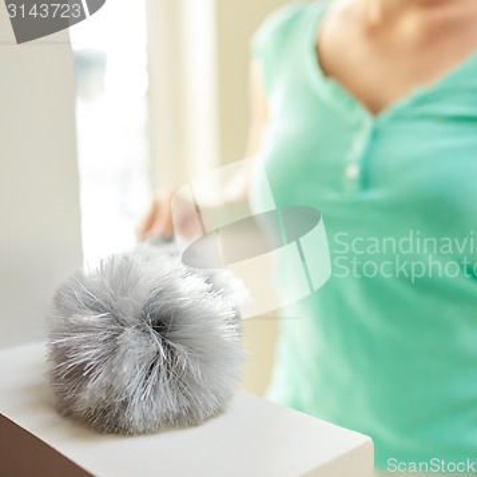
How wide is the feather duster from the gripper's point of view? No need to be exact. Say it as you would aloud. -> one hundred thirty millimetres
